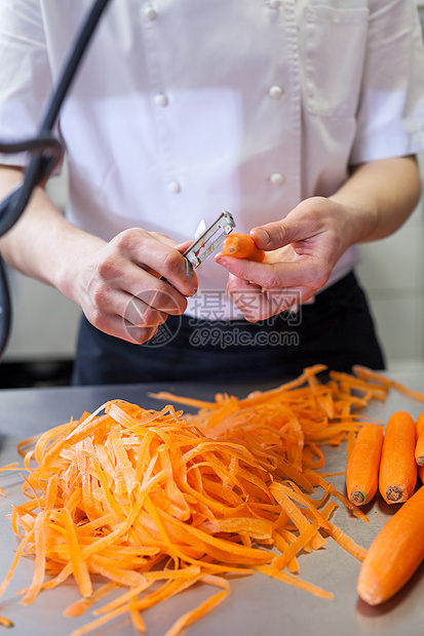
<question>Is it the case that the point at [238, 150] lies farther from the camera than the whole carrot at [398, 459]? Return a boolean.</question>
<answer>True</answer>
<question>How far from the camera would you say the point at [265, 309] is?</question>
<answer>98.4 centimetres</answer>
<question>what depth is the metal vegetable peeler at [203, 240] at</question>
<answer>85.9 centimetres</answer>
<question>distance camera the point at [13, 484]</question>
<answer>98.7 centimetres</answer>
<question>distance camera the point at [158, 354]</question>
<answer>127.4 centimetres</answer>
